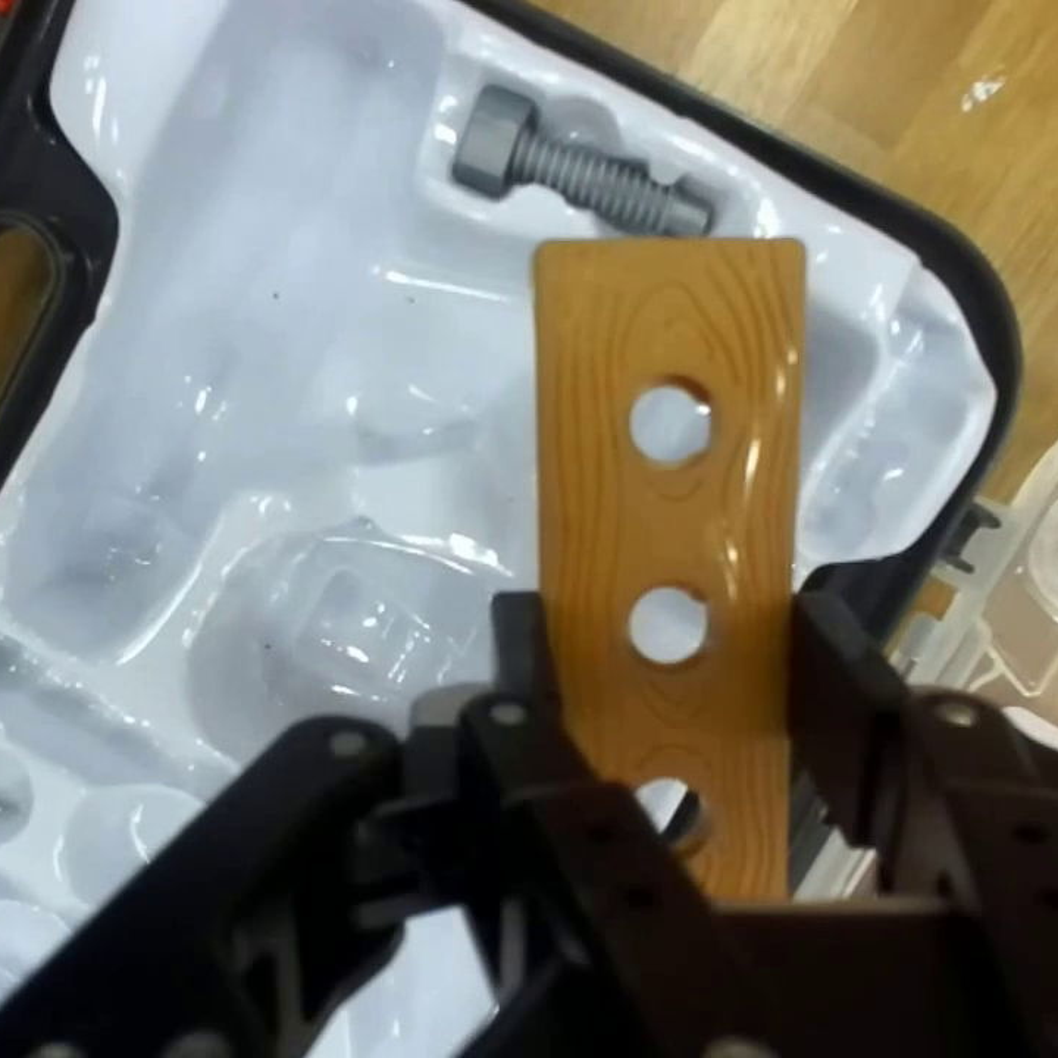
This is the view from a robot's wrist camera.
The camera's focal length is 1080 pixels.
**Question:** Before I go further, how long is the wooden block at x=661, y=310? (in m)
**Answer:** 0.080

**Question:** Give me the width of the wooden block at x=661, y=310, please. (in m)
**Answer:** 0.037

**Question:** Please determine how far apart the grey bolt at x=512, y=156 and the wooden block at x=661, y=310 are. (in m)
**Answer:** 0.081

